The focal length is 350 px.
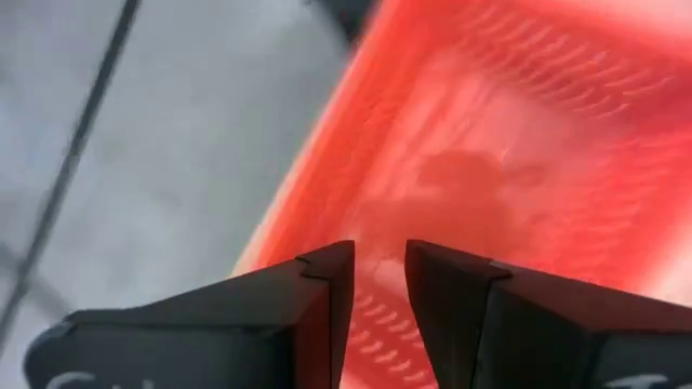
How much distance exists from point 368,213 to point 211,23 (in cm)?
16.7

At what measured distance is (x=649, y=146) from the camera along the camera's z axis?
5.90 inches

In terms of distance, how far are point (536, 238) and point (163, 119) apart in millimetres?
242

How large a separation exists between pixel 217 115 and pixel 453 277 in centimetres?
20.0

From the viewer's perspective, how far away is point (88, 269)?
25.7 cm

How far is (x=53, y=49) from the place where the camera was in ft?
0.917

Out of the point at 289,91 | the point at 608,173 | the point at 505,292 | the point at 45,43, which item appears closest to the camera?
the point at 505,292

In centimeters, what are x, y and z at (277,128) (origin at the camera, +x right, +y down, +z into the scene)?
(-4.3, -4.3, 21.2)

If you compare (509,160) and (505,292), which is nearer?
(505,292)

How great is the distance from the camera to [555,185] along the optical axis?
0.540 ft

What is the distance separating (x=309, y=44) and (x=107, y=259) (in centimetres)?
20.8

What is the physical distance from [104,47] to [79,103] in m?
0.048

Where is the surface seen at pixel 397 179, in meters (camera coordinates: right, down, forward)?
(0.026, -0.010, 0.188)

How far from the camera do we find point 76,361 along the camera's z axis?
1.54 inches

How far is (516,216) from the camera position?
6.67 inches

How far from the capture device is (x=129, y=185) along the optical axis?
0.249 meters

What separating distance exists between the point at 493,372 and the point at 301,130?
0.560ft

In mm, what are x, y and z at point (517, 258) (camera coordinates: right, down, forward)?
(81, 29, 168)

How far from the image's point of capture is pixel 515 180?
0.170 m

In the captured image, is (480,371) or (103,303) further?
(103,303)

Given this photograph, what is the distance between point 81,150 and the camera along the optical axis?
0.872 feet

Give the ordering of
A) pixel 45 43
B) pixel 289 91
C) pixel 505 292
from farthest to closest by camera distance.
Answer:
pixel 45 43, pixel 289 91, pixel 505 292

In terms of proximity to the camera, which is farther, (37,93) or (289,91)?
(37,93)
